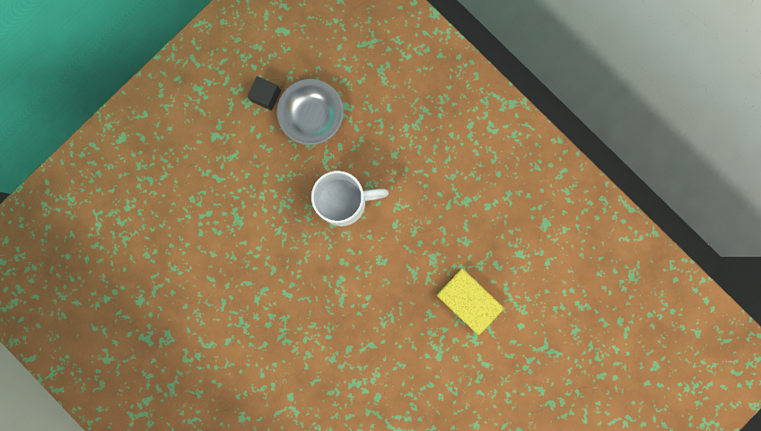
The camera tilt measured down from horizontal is 86 deg.
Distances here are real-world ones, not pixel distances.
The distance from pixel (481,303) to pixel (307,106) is 16.0 in.
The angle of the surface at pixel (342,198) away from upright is 90 deg.
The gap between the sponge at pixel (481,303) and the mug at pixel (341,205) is 6.2 in.
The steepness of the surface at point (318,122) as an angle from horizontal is 0 deg.
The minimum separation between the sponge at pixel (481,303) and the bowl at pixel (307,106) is 11.1 in.
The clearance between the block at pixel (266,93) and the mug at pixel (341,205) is 5.7 in.
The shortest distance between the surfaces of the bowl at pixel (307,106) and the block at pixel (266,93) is 0.4 in.
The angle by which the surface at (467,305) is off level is 0 deg.
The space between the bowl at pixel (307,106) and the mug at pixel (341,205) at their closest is 2.2 in.
